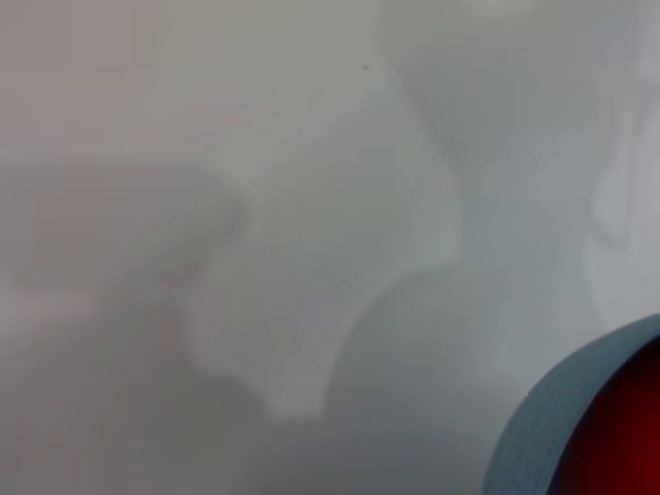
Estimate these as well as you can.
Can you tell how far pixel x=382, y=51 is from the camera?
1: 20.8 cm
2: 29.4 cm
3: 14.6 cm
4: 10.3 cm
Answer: 2
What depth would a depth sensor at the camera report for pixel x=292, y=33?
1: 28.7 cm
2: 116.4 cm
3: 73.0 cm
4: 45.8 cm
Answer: 1
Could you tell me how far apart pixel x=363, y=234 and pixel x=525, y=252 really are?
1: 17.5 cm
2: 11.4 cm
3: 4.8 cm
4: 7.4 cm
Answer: 4
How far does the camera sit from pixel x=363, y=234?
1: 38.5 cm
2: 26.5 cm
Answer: 2
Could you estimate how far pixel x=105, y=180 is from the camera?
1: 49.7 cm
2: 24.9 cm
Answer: 2
